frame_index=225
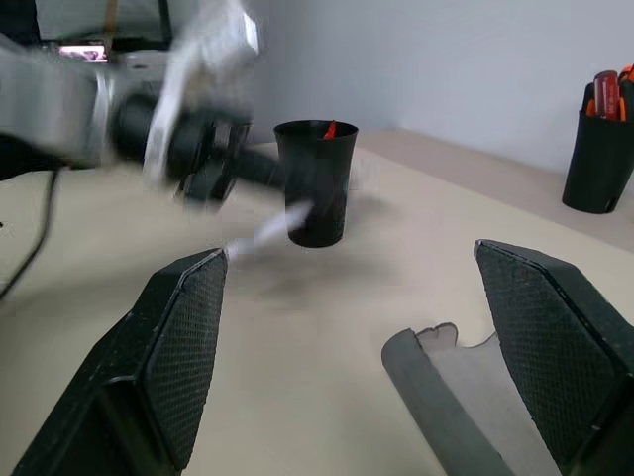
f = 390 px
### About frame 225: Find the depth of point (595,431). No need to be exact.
about 6 cm

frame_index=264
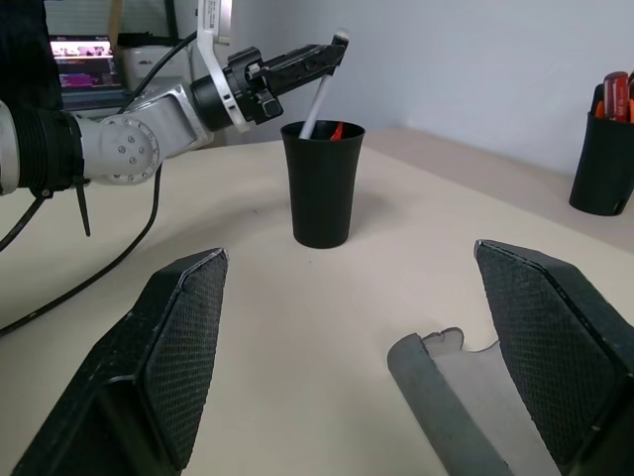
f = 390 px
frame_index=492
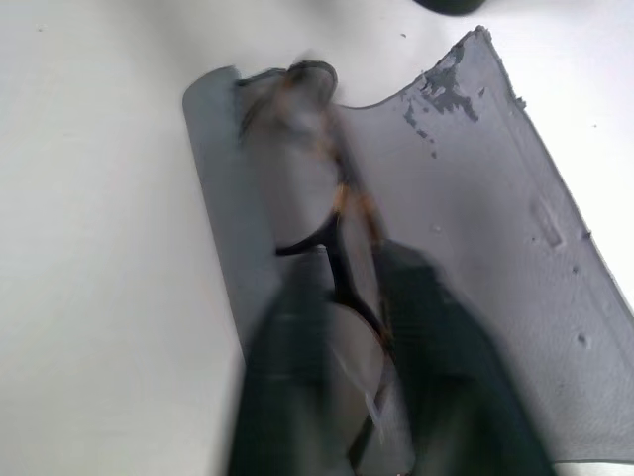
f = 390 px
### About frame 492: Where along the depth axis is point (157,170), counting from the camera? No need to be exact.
about 14 cm

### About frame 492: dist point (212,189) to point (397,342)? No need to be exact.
about 8 cm

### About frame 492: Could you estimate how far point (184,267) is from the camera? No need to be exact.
about 13 cm

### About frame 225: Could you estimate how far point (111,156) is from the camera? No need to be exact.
about 25 cm

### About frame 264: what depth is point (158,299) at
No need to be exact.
about 7 cm

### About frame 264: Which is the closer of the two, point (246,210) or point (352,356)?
point (352,356)

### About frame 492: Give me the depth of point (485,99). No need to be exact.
about 17 cm

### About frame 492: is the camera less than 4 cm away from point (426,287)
nope

